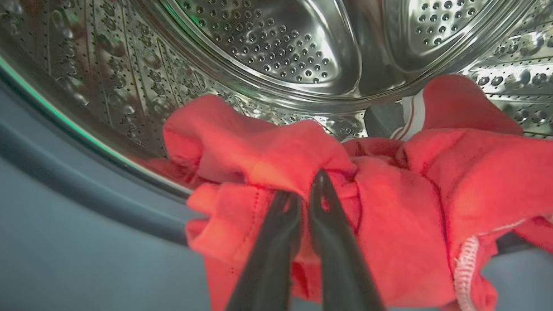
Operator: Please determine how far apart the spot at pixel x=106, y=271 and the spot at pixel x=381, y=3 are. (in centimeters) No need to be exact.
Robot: Somewhere around 36cm.
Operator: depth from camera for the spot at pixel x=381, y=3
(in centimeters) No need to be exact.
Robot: The depth is 31cm.
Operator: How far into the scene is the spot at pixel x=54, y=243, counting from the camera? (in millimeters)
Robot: The spot at pixel x=54, y=243 sits about 127mm away.
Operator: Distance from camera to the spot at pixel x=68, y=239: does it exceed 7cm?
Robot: yes
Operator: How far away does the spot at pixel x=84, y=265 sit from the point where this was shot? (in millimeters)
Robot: Close to 127mm.
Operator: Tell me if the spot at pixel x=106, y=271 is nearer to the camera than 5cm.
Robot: no
